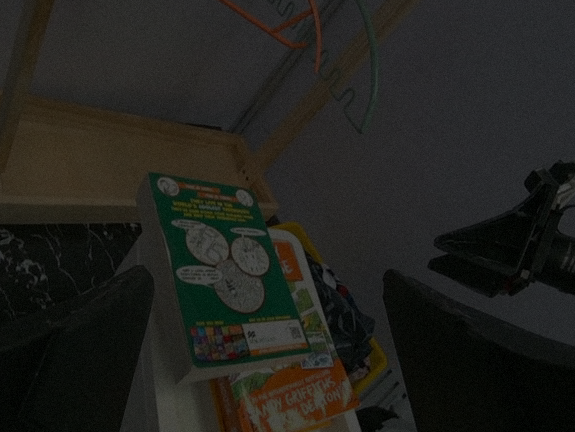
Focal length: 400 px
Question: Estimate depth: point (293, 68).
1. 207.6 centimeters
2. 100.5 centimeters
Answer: 2.

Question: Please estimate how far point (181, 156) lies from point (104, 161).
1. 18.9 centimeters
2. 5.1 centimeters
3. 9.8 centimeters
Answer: 1.

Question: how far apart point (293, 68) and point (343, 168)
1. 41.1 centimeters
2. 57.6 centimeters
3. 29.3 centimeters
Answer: 3.

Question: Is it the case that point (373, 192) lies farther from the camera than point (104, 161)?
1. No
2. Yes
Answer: 2.

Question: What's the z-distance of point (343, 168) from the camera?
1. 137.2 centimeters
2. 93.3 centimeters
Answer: 2.

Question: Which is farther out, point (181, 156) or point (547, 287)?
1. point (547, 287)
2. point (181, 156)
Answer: 2.

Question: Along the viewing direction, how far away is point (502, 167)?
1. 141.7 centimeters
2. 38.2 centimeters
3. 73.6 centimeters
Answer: 3.

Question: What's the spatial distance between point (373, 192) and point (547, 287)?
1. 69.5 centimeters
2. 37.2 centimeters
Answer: 2.

